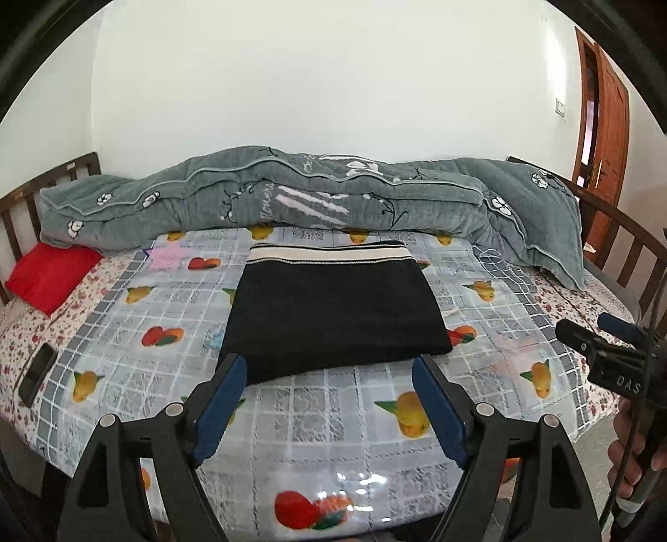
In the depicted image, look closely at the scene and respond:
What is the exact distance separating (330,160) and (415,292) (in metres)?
0.481

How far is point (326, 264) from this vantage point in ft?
1.520

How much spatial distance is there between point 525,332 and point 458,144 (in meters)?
0.798

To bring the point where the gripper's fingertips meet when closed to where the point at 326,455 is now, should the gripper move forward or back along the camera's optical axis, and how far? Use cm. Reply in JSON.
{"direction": "forward", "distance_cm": 10.7}

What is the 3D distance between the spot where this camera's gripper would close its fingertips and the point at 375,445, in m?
0.190

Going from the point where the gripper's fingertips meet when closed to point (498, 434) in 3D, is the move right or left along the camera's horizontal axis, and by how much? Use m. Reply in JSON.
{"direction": "right", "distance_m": 0.055}

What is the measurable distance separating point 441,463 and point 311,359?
21.1cm

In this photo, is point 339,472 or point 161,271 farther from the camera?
point 161,271

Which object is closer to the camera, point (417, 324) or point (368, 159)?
point (417, 324)

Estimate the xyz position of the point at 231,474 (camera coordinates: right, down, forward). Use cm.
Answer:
(-10.5, 19.8, 20.8)

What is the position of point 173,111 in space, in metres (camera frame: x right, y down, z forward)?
(-0.590, -0.673, 0.659)

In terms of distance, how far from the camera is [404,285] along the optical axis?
1.376 ft

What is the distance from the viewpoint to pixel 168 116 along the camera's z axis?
0.668m

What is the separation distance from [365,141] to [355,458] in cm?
92.1

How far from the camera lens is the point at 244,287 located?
0.422 m

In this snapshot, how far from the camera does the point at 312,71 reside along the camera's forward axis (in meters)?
0.644

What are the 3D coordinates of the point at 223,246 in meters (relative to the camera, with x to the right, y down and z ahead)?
(-0.259, -0.105, 0.587)

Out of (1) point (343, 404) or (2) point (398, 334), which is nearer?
(1) point (343, 404)

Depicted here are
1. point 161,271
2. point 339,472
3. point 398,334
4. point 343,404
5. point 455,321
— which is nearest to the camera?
point 339,472

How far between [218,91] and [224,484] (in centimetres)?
105.8

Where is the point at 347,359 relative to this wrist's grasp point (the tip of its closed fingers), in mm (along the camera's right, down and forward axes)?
(24, 56, 194)

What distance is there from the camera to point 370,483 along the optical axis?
21.5 centimetres

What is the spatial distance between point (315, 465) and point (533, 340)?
1.398ft

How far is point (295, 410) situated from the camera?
0.280 metres

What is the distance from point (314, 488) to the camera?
0.686 ft

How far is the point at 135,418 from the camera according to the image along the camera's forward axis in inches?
9.10

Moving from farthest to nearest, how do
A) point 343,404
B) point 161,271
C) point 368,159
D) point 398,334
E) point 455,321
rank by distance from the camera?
point 368,159
point 161,271
point 455,321
point 398,334
point 343,404
